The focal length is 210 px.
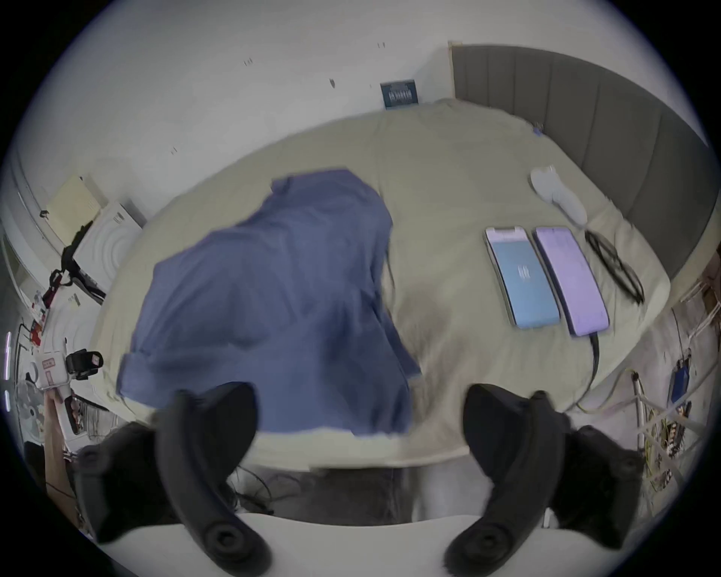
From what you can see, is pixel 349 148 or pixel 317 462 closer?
pixel 317 462

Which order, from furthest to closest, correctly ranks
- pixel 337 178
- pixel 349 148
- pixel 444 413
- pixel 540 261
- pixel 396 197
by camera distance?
pixel 349 148 → pixel 337 178 → pixel 396 197 → pixel 540 261 → pixel 444 413

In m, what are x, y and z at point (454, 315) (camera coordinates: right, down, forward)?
(0.102, 0.029, 0.217)

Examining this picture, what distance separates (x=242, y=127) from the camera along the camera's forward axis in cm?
78.9

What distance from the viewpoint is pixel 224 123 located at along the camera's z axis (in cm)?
74.0

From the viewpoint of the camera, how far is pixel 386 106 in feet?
2.674

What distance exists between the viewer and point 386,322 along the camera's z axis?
22.8 cm

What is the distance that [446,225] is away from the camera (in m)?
0.280

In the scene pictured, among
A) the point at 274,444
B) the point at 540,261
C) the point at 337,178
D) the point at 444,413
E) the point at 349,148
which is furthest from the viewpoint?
the point at 349,148

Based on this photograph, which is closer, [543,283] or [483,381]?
[483,381]

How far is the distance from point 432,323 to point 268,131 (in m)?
1.194

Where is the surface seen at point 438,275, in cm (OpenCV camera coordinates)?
(9.4, -1.5, 24.5)

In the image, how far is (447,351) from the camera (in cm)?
19.9

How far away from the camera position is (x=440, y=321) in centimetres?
21.7

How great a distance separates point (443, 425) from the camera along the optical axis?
0.163m

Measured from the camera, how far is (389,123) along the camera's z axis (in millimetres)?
550

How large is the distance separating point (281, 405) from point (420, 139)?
0.601 meters

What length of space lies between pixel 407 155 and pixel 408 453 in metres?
0.511

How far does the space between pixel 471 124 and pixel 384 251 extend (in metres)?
0.527

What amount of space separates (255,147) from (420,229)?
3.667 feet

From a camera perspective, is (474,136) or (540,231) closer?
(540,231)

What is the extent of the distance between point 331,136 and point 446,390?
2.506ft

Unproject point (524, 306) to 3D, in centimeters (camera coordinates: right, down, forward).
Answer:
(18.6, 2.0, 19.6)
